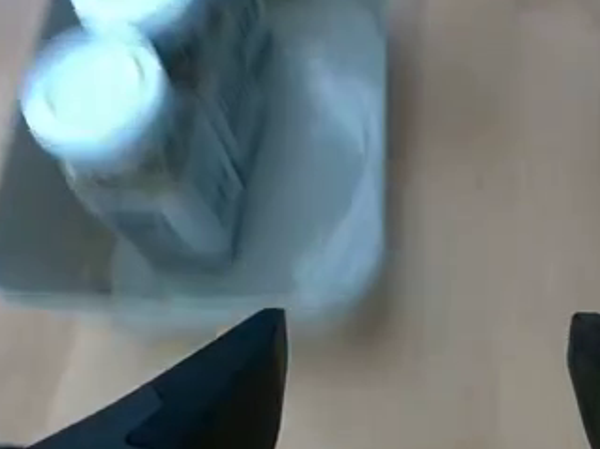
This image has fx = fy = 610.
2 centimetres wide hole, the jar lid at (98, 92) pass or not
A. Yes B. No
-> B.
